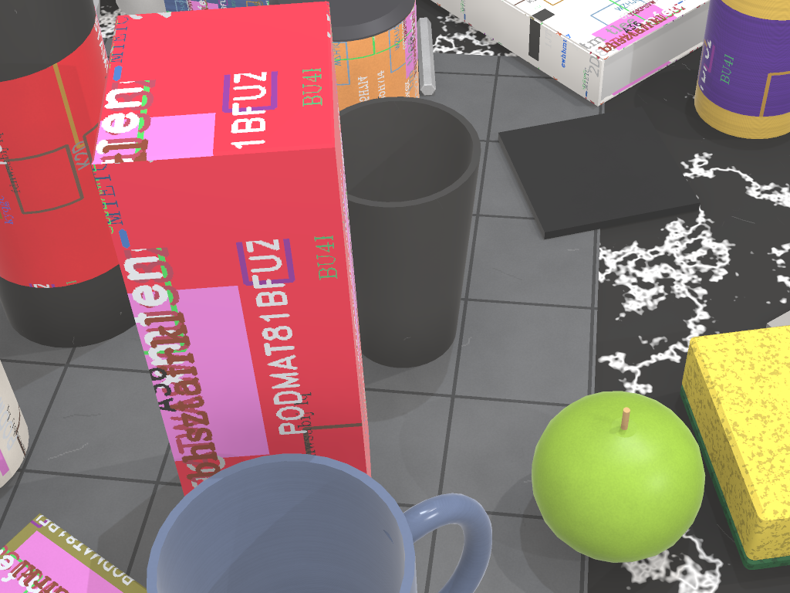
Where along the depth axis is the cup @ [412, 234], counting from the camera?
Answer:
Around 49.4 cm
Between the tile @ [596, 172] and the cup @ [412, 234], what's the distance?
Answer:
Around 18.3 cm
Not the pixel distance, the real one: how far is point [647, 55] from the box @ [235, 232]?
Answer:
Around 40.7 cm
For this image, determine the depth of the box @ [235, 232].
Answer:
Around 35.6 cm
